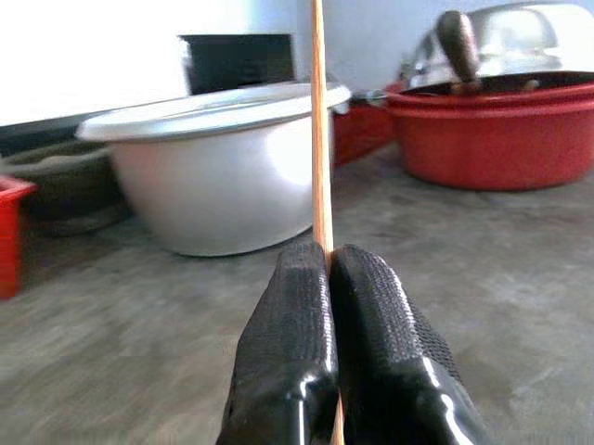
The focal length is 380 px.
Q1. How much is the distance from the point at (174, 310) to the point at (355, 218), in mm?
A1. 195

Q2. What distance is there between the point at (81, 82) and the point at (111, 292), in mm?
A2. 352

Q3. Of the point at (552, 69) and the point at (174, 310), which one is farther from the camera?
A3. point at (552, 69)

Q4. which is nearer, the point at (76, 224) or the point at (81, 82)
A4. point at (76, 224)

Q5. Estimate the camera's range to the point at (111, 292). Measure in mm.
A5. 291

